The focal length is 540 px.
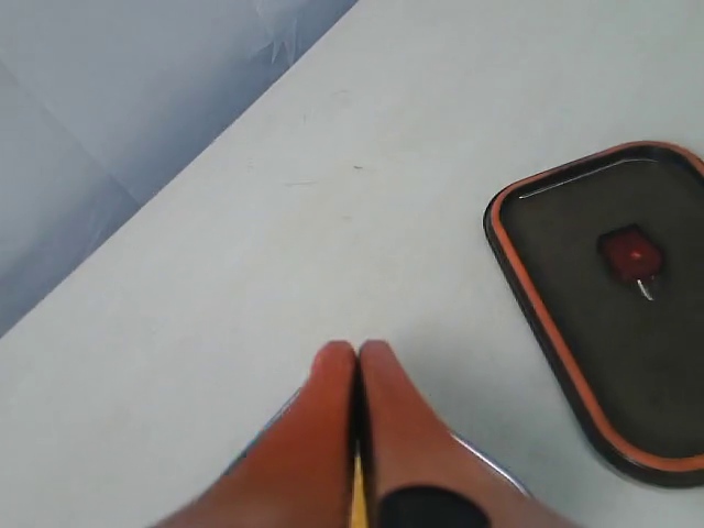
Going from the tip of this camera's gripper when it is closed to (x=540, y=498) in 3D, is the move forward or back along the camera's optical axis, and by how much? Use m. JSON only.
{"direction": "forward", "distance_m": 0.178}

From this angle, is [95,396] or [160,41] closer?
[95,396]

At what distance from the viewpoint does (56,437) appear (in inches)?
16.66

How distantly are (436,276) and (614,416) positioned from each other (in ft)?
0.49

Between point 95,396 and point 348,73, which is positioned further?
point 348,73

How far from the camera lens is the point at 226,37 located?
0.60 m

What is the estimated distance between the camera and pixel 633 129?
435 mm

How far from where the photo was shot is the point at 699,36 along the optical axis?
1.565 ft

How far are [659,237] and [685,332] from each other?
2.85 inches

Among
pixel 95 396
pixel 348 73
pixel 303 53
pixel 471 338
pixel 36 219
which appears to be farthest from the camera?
pixel 303 53

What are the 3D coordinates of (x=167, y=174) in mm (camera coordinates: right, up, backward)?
(-209, 75, -621)

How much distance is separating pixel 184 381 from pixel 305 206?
7.28 inches

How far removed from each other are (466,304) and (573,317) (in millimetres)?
70

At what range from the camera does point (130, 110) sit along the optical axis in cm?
55.7

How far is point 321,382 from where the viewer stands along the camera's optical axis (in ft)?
0.32

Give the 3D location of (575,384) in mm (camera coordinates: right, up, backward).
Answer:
(131, -84, -317)

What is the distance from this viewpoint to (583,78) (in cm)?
48.9

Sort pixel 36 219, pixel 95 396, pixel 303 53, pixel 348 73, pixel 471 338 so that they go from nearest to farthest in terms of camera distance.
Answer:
pixel 471 338 < pixel 95 396 < pixel 36 219 < pixel 348 73 < pixel 303 53

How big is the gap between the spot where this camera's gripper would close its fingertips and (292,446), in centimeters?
4.4

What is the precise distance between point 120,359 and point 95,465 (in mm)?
88

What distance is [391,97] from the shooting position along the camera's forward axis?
56.6cm

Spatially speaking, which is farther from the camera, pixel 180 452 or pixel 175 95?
pixel 175 95

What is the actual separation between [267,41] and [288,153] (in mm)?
172

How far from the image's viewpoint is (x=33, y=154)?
1.657 feet

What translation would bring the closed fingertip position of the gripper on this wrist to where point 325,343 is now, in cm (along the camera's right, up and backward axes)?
(-2.1, -4.5, -28.2)

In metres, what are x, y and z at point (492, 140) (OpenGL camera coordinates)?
(0.125, 0.088, -0.478)

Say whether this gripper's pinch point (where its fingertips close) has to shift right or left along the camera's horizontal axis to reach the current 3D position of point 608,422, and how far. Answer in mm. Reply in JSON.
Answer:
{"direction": "right", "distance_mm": 139}
